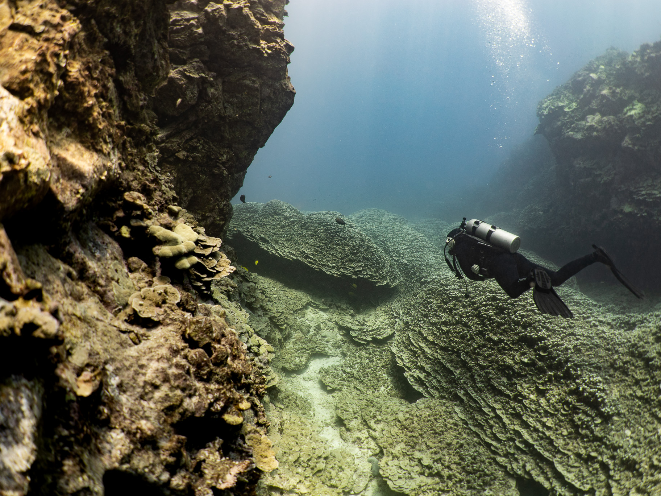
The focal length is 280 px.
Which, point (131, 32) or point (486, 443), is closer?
point (131, 32)

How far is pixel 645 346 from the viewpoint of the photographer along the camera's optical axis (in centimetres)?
465

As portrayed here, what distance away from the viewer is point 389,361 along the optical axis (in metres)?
6.48

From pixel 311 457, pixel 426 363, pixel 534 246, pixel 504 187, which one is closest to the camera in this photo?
pixel 311 457

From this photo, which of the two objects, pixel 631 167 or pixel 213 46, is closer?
pixel 213 46

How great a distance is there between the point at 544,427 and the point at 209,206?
21.4ft

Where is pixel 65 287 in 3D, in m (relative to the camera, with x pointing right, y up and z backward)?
(-1.51, -0.23, -1.65)

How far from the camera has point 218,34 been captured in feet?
14.0

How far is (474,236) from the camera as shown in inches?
209

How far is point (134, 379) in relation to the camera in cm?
157

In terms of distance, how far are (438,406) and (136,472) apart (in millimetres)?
5115

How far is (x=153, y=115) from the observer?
12.4 ft

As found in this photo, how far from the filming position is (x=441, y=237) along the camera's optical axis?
1555 cm

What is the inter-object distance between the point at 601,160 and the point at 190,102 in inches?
546

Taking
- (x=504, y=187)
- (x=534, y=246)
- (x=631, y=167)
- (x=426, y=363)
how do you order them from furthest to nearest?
(x=504, y=187) > (x=534, y=246) > (x=631, y=167) > (x=426, y=363)

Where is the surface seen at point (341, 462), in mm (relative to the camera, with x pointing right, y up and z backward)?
(182, -3381, -4435)

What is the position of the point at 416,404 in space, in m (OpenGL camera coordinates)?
(1.62, -2.94, -5.26)

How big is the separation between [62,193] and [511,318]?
21.4ft

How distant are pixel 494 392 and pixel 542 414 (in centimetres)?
72

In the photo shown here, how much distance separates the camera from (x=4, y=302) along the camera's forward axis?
3.39 ft

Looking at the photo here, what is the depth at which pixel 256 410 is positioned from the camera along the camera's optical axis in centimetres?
270

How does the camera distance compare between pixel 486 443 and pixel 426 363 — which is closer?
pixel 486 443

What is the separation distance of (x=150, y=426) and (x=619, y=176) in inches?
559
